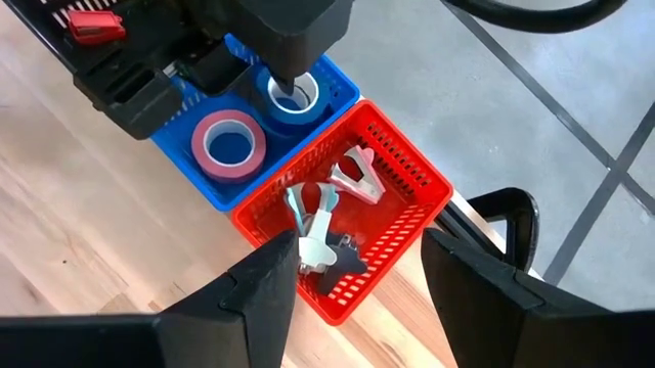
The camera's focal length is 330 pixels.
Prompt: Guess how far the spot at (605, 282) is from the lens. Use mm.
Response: 1319 millimeters.

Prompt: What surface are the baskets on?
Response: They are on a light wooden tabletop.

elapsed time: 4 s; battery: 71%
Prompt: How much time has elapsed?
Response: 4 seconds

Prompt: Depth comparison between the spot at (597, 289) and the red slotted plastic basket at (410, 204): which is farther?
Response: The spot at (597, 289).

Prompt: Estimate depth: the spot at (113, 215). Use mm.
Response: 267 millimeters.

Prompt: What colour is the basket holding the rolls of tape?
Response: Blue

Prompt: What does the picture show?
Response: A black gripper is above a wooden table with small plastic baskets holding rolls of tape and staple removers.

